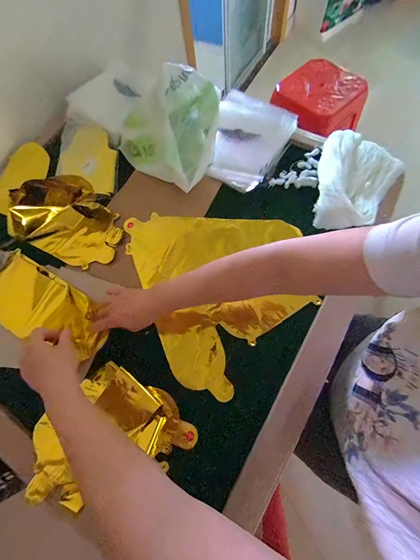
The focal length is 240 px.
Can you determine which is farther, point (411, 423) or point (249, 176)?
point (249, 176)

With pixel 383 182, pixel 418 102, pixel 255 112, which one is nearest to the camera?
pixel 418 102

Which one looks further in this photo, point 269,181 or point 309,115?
point 309,115

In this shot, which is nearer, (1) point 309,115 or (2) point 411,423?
(2) point 411,423

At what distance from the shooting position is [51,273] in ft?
1.73

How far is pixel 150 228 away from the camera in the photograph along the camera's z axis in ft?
1.82

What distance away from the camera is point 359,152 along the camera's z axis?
1.837 feet

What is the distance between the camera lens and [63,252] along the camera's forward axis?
0.57 meters

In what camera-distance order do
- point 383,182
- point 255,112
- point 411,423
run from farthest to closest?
1. point 255,112
2. point 383,182
3. point 411,423

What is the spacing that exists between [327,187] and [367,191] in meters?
0.10

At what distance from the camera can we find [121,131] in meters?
0.60

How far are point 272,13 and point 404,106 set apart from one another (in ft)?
8.01

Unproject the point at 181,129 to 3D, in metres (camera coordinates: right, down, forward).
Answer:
(-0.068, -0.361, 0.578)

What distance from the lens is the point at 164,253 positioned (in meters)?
0.53

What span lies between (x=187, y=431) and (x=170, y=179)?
53.9 centimetres

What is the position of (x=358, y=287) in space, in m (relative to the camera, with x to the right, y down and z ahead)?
(0.172, 0.008, 0.277)

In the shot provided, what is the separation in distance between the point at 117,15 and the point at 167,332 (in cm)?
174.5

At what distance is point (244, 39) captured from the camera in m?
1.98

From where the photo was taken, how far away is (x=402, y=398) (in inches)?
9.87

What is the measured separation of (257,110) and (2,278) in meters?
0.72

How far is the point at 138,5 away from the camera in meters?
1.20

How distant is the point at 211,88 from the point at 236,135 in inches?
4.50

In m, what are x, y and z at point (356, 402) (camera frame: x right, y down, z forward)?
(0.178, 0.148, 0.291)
